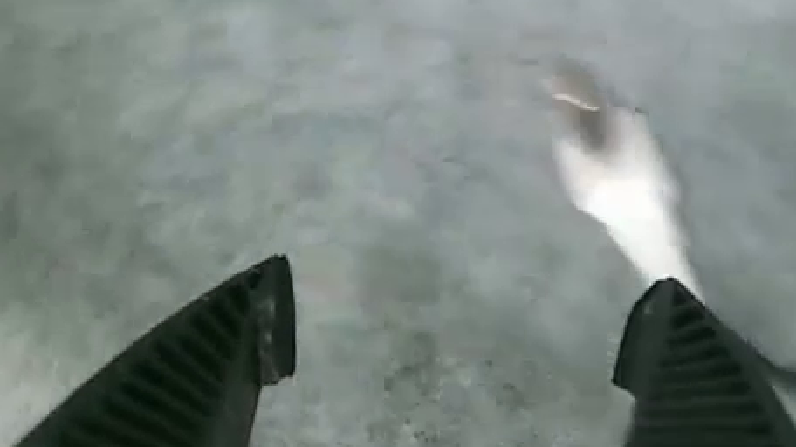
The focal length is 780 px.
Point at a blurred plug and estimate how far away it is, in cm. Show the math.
Pixel: (620, 184)
Edge pixels: (574, 207), (667, 162)
Span in the image = sqrt((667 - 574)**2 + (207 - 162)**2) = 103 px
Actual span ~ 1.9 cm
Distance = focal length * actual span / span in the image = 780 * 1.9 / 103 = 14.4 cm
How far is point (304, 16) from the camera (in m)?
0.143
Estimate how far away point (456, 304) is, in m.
0.169
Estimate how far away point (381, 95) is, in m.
0.149
